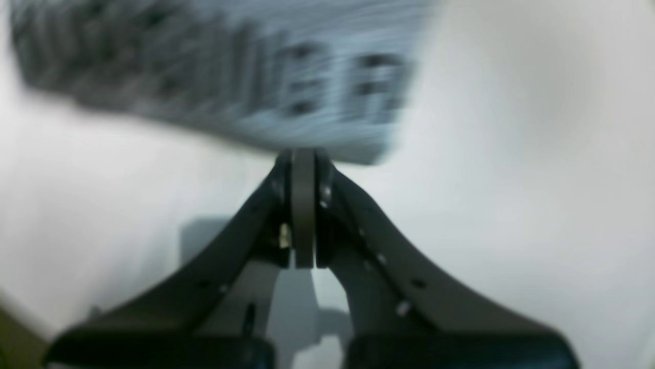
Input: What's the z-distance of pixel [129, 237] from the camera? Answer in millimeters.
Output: 155 millimeters.
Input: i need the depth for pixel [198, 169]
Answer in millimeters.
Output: 156 millimeters.
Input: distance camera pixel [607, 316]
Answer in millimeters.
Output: 181 millimeters.
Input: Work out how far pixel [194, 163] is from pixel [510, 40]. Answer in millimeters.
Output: 200 millimeters.
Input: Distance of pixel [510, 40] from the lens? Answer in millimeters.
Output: 169 millimeters.
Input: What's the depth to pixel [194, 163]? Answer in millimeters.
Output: 155 millimeters.
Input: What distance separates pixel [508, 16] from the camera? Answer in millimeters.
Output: 168 millimeters.
